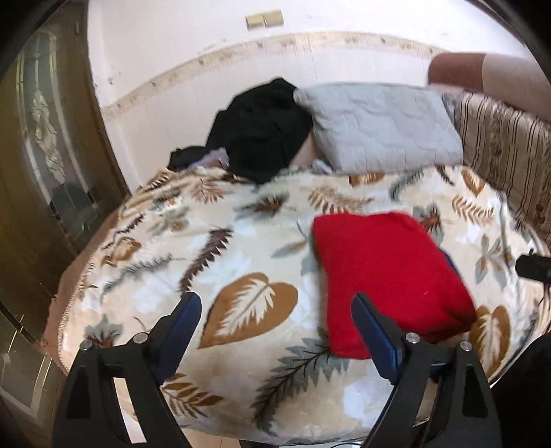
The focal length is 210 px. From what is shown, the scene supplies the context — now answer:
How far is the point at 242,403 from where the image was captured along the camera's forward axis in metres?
0.188

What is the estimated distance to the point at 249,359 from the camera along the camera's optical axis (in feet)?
0.747

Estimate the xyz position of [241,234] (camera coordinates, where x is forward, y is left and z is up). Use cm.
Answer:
(44.1, 6.9, 0.5)

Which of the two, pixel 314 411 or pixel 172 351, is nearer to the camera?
pixel 172 351

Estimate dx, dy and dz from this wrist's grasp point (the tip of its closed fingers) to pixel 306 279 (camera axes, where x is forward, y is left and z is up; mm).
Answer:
(194, -51, -32)

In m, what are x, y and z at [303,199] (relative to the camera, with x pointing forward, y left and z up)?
(0.529, -0.073, 0.097)

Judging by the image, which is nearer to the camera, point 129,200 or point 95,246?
point 95,246

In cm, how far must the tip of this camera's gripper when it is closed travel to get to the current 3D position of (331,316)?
12.1

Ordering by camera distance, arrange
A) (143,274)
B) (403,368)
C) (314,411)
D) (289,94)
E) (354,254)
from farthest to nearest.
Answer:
1. (289,94)
2. (143,274)
3. (354,254)
4. (314,411)
5. (403,368)

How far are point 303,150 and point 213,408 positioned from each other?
740 mm

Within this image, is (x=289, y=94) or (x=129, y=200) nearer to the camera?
(x=129, y=200)

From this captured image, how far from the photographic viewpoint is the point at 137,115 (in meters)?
0.889

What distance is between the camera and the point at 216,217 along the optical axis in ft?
1.701

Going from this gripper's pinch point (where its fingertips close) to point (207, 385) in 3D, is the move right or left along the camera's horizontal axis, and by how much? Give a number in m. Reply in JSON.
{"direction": "left", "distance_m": 0.083}

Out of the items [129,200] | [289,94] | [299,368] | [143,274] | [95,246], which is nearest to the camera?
[299,368]

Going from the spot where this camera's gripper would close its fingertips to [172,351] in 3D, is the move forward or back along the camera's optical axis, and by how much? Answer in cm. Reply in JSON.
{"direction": "back", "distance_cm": 5.4}

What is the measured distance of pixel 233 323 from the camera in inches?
10.72

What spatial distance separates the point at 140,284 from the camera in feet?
1.162

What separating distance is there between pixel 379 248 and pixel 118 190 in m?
1.392

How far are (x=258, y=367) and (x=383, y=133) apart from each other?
662mm

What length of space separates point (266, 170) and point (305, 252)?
0.384 m

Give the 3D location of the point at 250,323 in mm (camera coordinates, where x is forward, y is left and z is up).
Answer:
(269, 33, -118)

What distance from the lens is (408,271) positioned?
227 millimetres

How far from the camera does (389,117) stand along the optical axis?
52.7 cm

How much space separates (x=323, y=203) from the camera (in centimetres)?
50.1

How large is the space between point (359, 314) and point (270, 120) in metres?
0.734

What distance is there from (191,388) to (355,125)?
2.362ft
